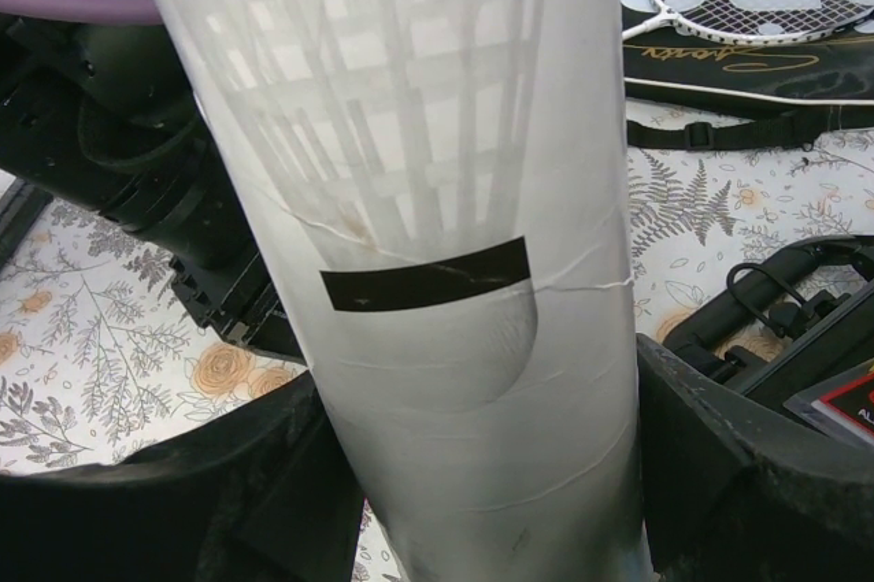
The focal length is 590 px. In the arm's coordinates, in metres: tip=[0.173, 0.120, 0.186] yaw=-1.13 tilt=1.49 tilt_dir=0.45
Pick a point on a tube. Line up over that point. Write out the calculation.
Tube: at (400, 60)
Spot straight below the gripper: (556, 523)
Error right in the image ≈ 0.004 m
Error up in the image ≈ -0.020 m (measured in the arm's xy plane; from this camera angle, the point appears above the landing spot)
Image right, in the arm's axes = (cos(yaw), sin(yaw)) = (cos(-1.13), sin(-1.13)) = (0.427, -0.904)
Image up, in the arm's axes = (-sin(yaw), cos(yaw)) = (0.904, 0.427)
Move = error right × image right + error up × image up = 0.004 × (0.427, -0.904) + (-0.020) × (0.904, 0.427) = (-0.016, -0.012) m
Target = tip + move = (0.173, 0.120) + (-0.016, -0.012) = (0.157, 0.108) m
Distance to move = √((-0.016)² + (-0.012)²) = 0.02000 m
Lined up before the move (within 0.02 m)? 0.02000 ≥ 0.02, so no
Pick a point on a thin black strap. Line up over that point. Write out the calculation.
Thin black strap: at (788, 130)
Spot straight below the gripper: (556, 523)
Error right in the image ≈ 0.177 m
Error up in the image ≈ 0.251 m
Image right, in the arm's axes = (cos(yaw), sin(yaw)) = (cos(-1.13), sin(-1.13)) = (0.427, -0.904)
Image up, in the arm's axes = (-sin(yaw), cos(yaw)) = (0.904, 0.427)
Move = error right × image right + error up × image up = 0.177 × (0.427, -0.904) + 0.251 × (0.904, 0.427) = (0.302, -0.053) m
Target = tip + move = (0.173, 0.120) + (0.302, -0.053) = (0.475, 0.067) m
Distance to move = √(0.302² + (-0.053)²) = 0.307 m
Lined up before the move (within 0.02 m)? 0.307 ≥ 0.02, so no
